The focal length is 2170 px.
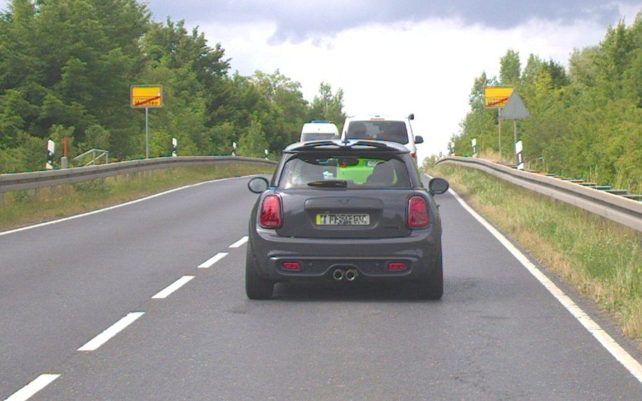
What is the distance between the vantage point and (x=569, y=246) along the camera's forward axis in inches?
1005

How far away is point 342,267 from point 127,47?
57.1 meters

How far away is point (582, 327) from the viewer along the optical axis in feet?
54.6

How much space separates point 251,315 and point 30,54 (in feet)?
186

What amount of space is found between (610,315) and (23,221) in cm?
1719

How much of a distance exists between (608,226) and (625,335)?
484 inches

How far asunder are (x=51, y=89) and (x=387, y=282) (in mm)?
56673

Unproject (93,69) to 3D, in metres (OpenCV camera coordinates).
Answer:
(-7.59, -4.36, 72.57)

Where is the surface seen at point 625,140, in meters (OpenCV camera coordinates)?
(6.29, -1.23, 44.61)

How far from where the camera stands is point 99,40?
72205 mm

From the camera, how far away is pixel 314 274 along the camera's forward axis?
18391 mm

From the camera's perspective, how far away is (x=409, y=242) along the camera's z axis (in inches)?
718

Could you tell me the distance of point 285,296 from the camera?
18683mm

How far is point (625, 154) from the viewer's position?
144 feet

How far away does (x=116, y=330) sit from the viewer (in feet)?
52.9

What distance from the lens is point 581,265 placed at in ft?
74.6

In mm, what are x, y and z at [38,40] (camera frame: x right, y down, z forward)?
(-9661, -5428, 74474)

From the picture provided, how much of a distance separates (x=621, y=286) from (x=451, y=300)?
1.78 m
